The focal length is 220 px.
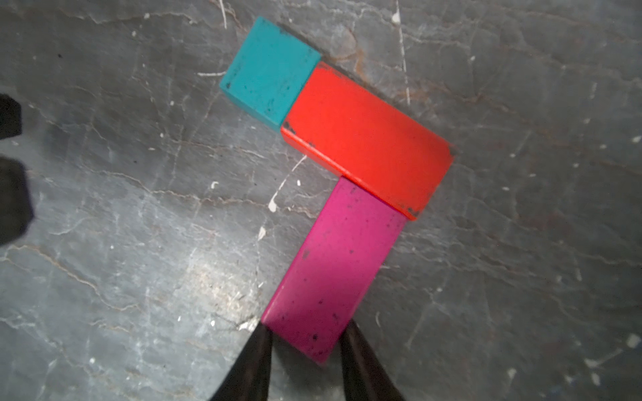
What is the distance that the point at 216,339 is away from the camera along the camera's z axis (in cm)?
10.1

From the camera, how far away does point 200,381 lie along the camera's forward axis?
0.333 feet

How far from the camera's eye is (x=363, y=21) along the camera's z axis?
9.7 cm

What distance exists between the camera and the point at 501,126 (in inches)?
3.63

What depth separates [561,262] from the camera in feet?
0.297

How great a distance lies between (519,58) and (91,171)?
194 mm

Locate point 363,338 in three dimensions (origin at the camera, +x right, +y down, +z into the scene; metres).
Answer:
(0.019, 0.046, 0.080)

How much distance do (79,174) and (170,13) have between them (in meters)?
0.082

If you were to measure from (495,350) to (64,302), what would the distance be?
0.637 ft

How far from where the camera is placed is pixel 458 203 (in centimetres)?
9.4

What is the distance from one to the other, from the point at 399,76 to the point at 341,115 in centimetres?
3.6

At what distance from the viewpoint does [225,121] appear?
0.332ft

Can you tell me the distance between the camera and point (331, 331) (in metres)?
0.083

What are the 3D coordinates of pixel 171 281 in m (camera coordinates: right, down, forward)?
(-0.063, 0.035, 0.103)

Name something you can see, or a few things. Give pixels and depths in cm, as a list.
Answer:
- teal square (269, 71): 8.5 cm
- magenta block (336, 264): 8.3 cm
- red block (367, 139): 8.1 cm

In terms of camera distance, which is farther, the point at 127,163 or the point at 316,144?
the point at 127,163
